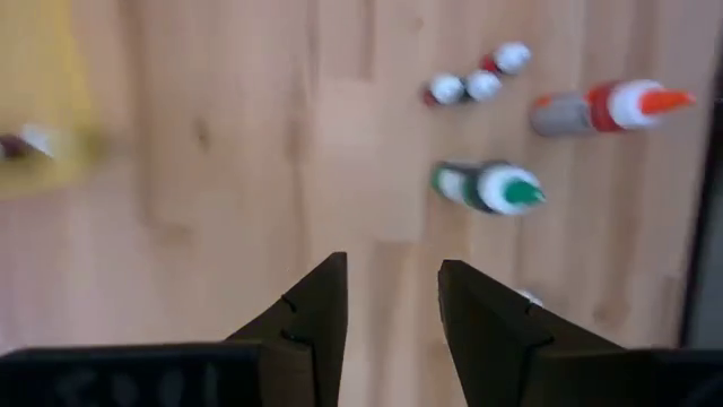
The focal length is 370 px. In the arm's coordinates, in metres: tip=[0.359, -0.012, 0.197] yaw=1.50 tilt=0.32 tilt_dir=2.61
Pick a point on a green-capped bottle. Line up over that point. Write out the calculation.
Green-capped bottle: at (490, 188)
Where the gripper would land: (343, 217)
Gap right in the picture ≈ 0.080 m
Gap up in the picture ≈ 0.024 m
Picture right, in the arm's axes = (cos(yaw), sin(yaw)) = (cos(1.50), sin(1.50)) = (0.071, 0.997)
Picture up, in the arm's axes = (-sin(yaw), cos(yaw)) = (-0.997, 0.071)
Move = gap right × picture right + gap up × picture up = 0.080 × (0.071, 0.997) + 0.024 × (-0.997, 0.071) = (-0.018, 0.081) m
Target = tip + move = (0.359, -0.012) + (-0.018, 0.081) = (0.341, 0.069) m
Length of the move = √((-0.018)² + 0.081²) = 0.083 m
Already lined up (within 0.02 m)? 0.083 ≥ 0.02, so no
